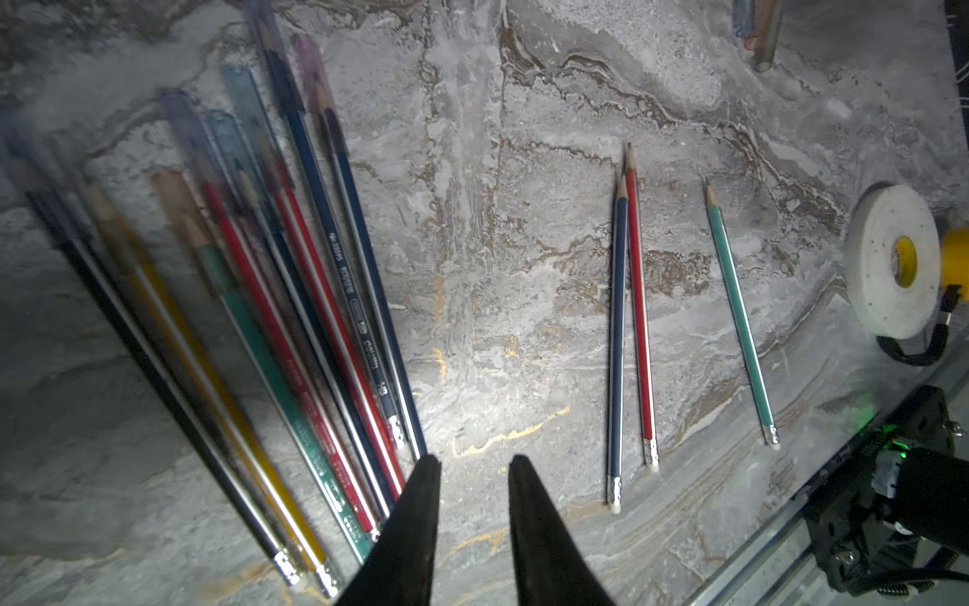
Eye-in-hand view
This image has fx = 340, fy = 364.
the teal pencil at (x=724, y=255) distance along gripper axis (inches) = 5.7
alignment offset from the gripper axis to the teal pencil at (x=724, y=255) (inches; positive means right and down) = [6.4, -0.2]
